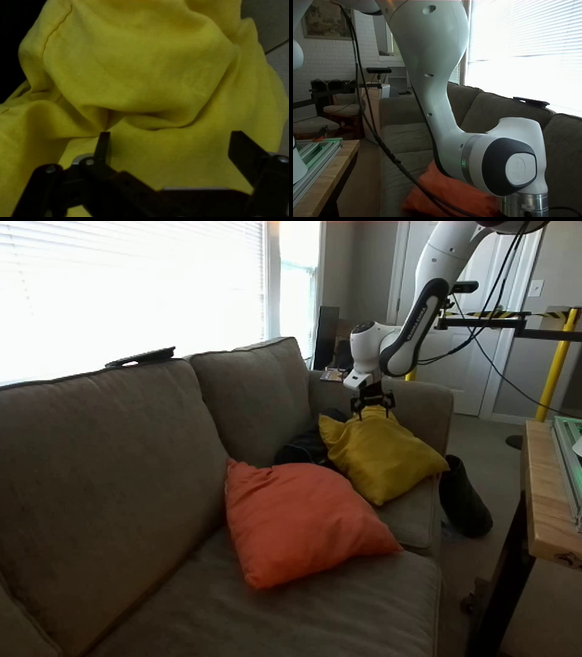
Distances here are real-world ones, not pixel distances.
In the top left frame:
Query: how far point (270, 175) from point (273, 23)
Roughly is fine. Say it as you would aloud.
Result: Thirty-two centimetres.
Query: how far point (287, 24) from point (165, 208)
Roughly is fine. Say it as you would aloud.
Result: Thirty-eight centimetres.
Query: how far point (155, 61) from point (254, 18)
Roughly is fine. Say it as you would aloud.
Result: Twenty-four centimetres.
